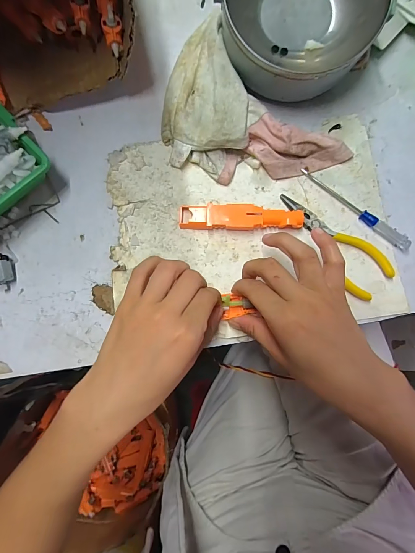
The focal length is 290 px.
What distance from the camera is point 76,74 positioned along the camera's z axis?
297 millimetres

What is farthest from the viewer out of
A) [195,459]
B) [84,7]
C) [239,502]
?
[195,459]

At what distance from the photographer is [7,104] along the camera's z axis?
298mm

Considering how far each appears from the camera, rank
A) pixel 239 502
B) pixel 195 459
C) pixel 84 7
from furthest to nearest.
pixel 195 459 → pixel 239 502 → pixel 84 7

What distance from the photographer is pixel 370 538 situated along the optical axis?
293 millimetres

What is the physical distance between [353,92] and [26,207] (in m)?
0.36

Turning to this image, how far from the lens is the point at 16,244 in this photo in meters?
0.29

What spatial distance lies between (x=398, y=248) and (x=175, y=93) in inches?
10.74

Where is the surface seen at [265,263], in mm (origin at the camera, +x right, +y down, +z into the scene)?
(46, -11, 233)

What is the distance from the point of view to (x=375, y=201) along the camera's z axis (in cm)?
29.5

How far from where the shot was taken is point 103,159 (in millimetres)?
303

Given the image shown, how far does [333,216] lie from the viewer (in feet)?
0.96

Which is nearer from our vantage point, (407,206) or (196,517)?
(407,206)

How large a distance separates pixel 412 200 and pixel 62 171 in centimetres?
35.9

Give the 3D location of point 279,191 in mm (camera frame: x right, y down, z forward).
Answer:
(73, -86, 296)

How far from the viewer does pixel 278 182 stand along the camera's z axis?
0.978ft

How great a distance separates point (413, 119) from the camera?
304 millimetres

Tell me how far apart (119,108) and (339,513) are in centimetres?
49.2

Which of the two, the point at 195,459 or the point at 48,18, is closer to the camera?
the point at 48,18

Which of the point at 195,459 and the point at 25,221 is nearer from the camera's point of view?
the point at 25,221

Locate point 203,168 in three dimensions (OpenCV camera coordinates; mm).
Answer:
(-4, -111, 299)

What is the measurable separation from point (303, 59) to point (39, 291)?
341mm

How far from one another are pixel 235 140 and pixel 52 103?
193mm
